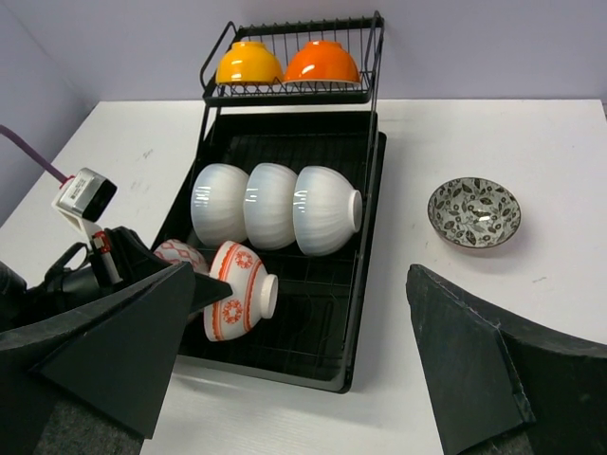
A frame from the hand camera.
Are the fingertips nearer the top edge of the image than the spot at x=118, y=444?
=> Yes.
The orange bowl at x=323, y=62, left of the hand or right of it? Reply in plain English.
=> With respect to the fingers, the orange bowl at x=323, y=62 is located on the right.
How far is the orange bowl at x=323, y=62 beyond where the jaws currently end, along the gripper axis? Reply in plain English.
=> The approach-axis offset between the TCP and the orange bowl at x=323, y=62 is 16.9 inches.
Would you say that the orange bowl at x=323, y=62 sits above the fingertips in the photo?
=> Yes.
